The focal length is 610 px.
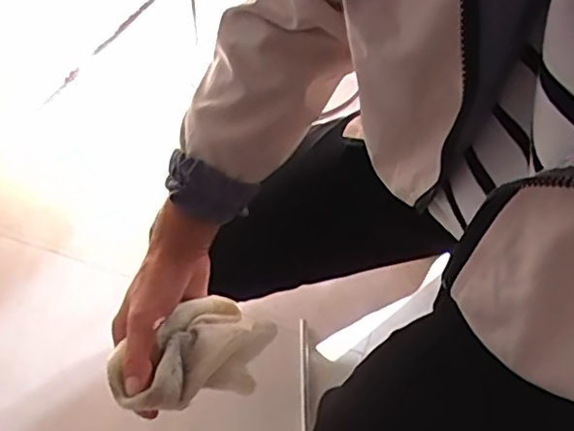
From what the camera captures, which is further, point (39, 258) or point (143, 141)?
point (143, 141)

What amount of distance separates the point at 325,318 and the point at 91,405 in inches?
12.25

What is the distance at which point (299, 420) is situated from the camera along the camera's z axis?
0.73 metres

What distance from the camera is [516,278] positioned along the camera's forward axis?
27.8 centimetres

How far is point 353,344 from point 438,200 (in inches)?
17.44

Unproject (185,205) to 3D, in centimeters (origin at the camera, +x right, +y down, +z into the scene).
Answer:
(-8.2, -0.8, 49.1)

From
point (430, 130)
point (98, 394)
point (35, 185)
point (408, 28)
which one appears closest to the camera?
point (408, 28)

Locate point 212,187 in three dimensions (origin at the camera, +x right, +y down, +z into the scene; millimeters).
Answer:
(-60, -22, 491)

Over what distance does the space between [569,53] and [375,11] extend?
119 mm

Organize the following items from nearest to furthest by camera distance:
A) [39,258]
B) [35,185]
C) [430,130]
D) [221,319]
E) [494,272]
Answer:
[494,272] < [430,130] < [221,319] < [39,258] < [35,185]

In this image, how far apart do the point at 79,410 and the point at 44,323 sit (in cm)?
17.3

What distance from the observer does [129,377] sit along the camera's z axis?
0.46m

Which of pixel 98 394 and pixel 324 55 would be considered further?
pixel 98 394

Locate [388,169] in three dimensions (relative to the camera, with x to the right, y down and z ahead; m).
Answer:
(0.077, -0.035, 0.457)

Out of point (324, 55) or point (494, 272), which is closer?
point (494, 272)

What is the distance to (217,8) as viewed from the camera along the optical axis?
1.75 meters

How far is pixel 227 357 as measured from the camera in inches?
19.54

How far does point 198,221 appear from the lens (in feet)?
1.62

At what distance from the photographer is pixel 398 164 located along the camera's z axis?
43.5cm

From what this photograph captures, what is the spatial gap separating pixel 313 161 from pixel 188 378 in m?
0.25

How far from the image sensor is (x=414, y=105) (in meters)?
0.37

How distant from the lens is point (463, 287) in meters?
0.32

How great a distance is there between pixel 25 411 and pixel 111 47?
3.293 ft
